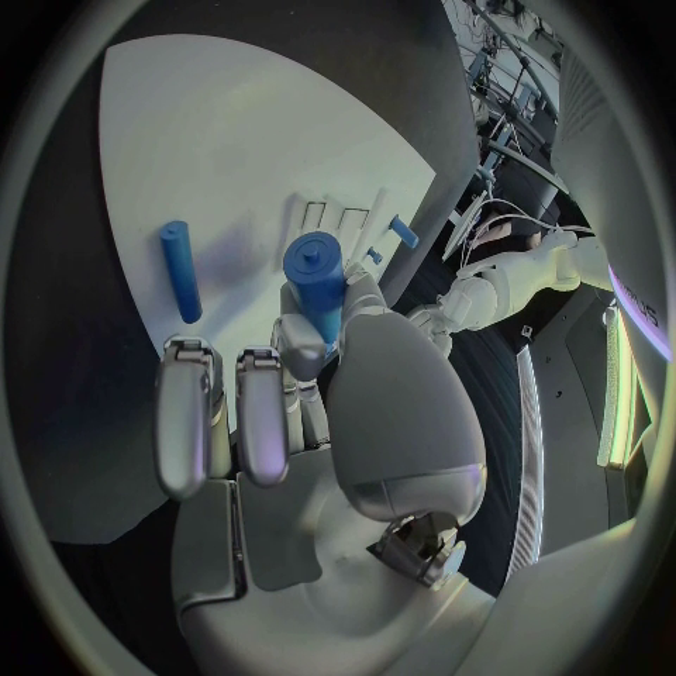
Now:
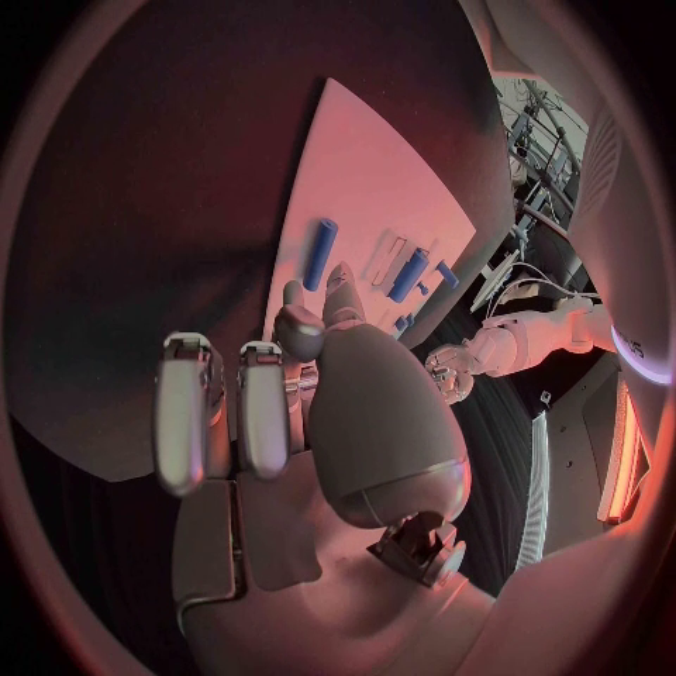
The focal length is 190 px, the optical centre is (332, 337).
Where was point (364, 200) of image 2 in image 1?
[233, 171]
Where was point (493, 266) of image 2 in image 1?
[461, 211]
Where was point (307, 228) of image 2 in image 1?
[157, 250]
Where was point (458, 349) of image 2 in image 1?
[432, 310]
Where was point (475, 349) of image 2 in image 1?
[449, 309]
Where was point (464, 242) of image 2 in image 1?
[423, 190]
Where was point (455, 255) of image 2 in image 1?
[414, 207]
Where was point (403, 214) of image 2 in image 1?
[315, 169]
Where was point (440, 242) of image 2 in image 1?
[388, 195]
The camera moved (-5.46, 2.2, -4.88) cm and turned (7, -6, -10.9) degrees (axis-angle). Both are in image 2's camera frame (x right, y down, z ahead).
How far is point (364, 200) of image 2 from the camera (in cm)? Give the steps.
Same point in image 1: (233, 171)
Lens distortion: too large to triangulate
Depth by eye ≈ 13.6 cm
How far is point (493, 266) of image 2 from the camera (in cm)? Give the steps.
Same point in image 1: (461, 211)
Lens distortion: too large to triangulate
Depth by eye ≈ 132.5 cm
